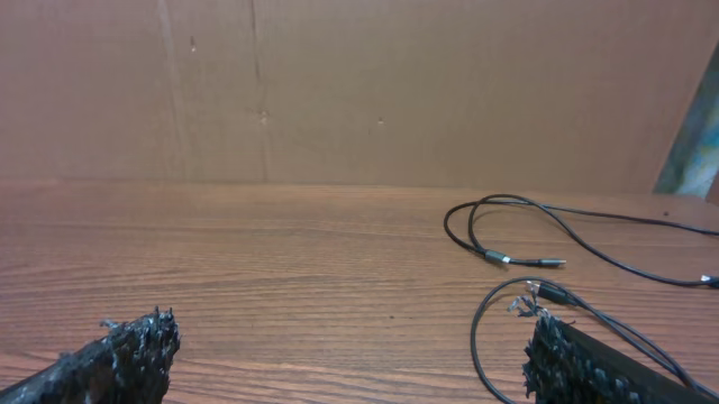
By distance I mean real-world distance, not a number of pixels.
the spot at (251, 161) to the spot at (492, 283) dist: 435 millimeters
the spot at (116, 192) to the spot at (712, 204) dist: 981 millimeters
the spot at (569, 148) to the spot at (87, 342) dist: 689 millimeters
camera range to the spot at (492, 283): 397 millimeters
